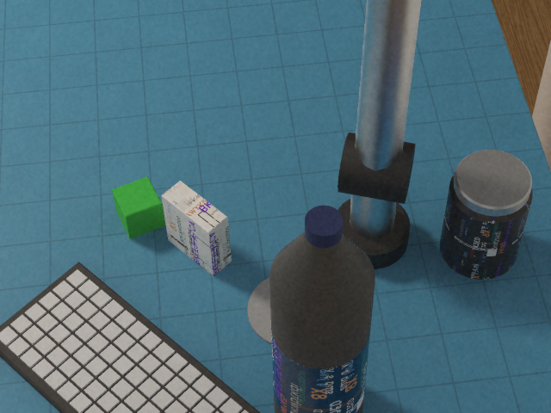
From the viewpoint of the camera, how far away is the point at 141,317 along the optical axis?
1.18 meters

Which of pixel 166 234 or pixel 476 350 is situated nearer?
pixel 476 350

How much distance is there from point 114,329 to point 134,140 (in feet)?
0.89

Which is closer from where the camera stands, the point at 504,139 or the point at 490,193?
the point at 490,193

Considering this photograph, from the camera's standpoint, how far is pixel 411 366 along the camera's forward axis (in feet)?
3.81

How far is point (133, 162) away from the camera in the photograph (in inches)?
52.33

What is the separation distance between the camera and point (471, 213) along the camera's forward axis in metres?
1.14

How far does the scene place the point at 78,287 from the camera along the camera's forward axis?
1208mm

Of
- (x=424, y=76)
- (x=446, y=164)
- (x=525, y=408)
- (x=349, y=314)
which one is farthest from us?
(x=424, y=76)

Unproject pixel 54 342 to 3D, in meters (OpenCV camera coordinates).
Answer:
(-0.226, 0.139, 1.168)

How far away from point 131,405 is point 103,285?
149mm

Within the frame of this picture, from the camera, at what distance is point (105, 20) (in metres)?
1.47

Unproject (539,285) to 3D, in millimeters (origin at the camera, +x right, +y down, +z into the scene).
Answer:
(282, 84, 1217)

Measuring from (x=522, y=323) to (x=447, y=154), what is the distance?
0.780ft

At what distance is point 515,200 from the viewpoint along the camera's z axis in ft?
3.69

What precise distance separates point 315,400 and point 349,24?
59.8 cm

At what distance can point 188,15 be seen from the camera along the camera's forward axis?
1477 mm

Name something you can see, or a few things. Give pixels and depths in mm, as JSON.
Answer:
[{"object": "box", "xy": [197, 228], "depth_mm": 1179}, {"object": "jar", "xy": [485, 214], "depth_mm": 1131}]
